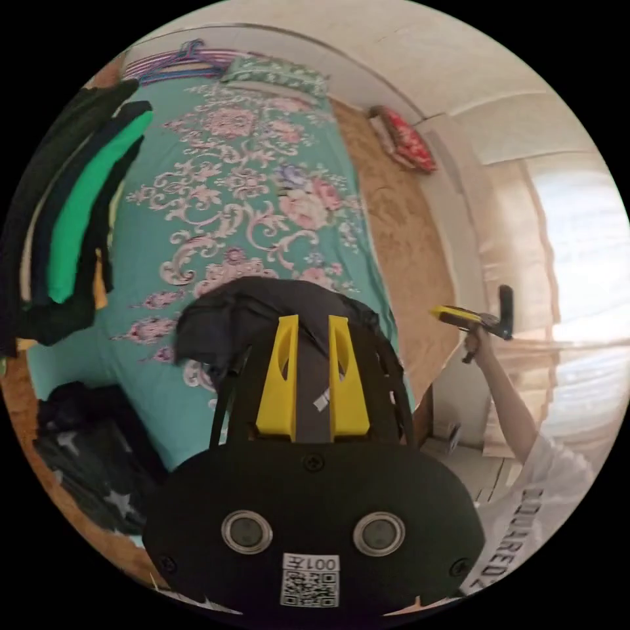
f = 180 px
Question: camera to the spot at column 427, row 364 distance pls
(Unit: millimetres) Answer in JSON.
Answer: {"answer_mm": 696}

Question: camera to the spot at column 278, row 222 distance pls
(Unit: millimetres) Answer in JSON.
Answer: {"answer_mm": 377}

Question: camera to the spot at column 310, row 238 distance pls
(Unit: millimetres) Answer in JSON.
Answer: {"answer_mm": 416}

